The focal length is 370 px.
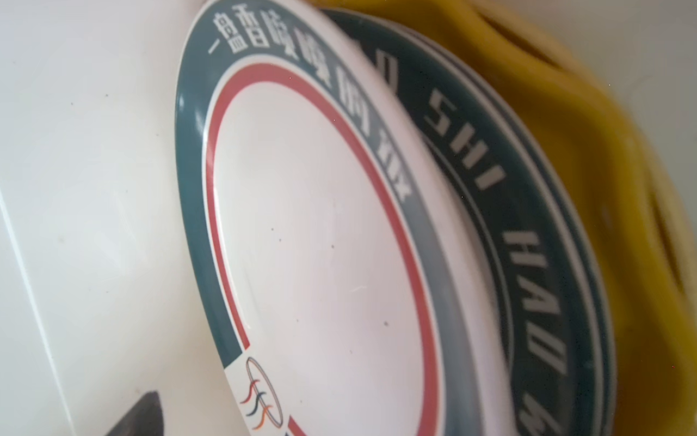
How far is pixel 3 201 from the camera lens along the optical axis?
0.453ft

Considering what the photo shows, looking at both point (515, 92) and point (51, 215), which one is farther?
point (51, 215)

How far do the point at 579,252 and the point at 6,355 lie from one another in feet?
0.733

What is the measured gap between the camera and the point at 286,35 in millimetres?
90

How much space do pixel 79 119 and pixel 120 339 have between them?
110mm

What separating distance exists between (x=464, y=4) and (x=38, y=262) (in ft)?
0.639

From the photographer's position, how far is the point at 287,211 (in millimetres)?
136

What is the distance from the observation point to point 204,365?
20.7 centimetres

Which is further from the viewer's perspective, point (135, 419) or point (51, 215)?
point (51, 215)

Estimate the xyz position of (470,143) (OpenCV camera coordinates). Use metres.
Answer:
(0.025, -0.015, 0.083)

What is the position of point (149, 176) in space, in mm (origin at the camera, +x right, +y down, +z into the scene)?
(-103, -20, 177)

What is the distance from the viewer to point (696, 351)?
82mm

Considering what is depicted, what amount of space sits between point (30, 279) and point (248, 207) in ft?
0.363

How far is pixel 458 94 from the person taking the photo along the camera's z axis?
8.0 cm

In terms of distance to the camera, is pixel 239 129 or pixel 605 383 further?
pixel 239 129

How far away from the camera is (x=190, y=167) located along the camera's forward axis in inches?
6.32

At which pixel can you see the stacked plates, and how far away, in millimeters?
[555,247], 79 millimeters

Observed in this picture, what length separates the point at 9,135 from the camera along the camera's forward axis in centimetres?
13.1
